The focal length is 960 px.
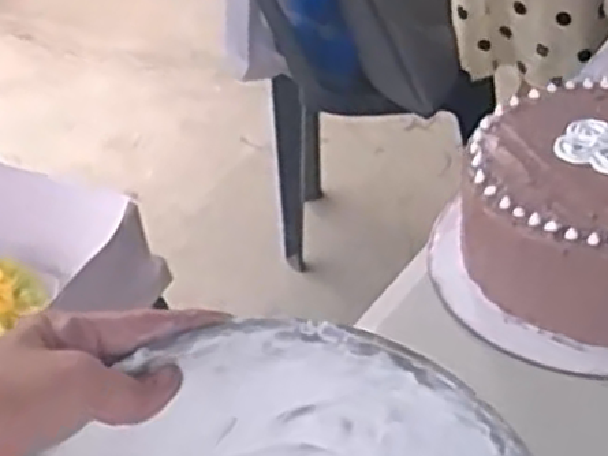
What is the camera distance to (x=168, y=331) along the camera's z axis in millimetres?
405

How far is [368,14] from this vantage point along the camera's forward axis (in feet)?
5.076

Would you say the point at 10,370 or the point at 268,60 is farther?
the point at 268,60

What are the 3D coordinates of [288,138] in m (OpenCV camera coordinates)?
(-0.025, -0.158, 1.705)

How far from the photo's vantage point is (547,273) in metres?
0.571

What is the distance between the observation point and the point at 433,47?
1.511m

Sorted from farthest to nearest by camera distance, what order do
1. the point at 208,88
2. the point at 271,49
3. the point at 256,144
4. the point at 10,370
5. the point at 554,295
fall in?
1. the point at 208,88
2. the point at 256,144
3. the point at 271,49
4. the point at 554,295
5. the point at 10,370

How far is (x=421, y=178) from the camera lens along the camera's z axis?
2.050 m

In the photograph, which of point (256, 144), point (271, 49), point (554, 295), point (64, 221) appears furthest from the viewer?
point (256, 144)

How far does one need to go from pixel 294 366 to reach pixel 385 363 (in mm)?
42

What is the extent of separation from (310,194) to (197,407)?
61.48 inches

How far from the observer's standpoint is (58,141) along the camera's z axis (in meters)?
2.271

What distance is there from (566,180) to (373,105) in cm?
96.3

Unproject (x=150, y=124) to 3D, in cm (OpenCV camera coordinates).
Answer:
(-35.3, -24.1, 229.6)

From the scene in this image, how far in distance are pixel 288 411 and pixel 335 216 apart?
58.92 inches

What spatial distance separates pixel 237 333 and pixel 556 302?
0.793 ft

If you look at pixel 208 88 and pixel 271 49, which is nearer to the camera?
pixel 271 49

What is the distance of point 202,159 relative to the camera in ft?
7.103

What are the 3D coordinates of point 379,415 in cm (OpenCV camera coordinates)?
(3.6, 8.9, 45.6)

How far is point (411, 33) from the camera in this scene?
1523mm

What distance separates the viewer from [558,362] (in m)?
0.589

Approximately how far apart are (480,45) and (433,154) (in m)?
0.593

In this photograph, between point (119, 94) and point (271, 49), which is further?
point (119, 94)
